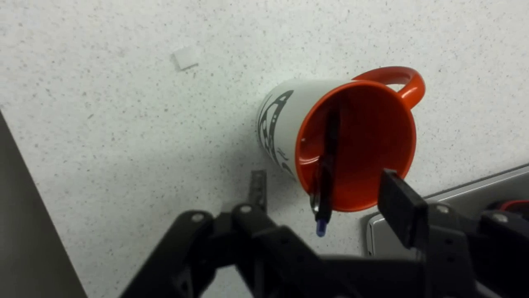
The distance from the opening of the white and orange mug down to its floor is 4 inches.
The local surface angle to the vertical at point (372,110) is 2°.
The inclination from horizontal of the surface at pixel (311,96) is 89°.
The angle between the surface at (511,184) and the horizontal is 6°.
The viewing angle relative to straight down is 20°.
